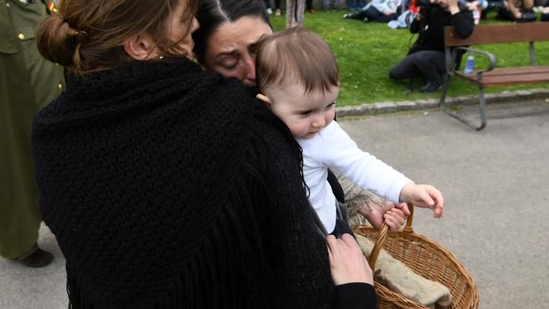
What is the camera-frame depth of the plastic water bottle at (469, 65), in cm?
664.1
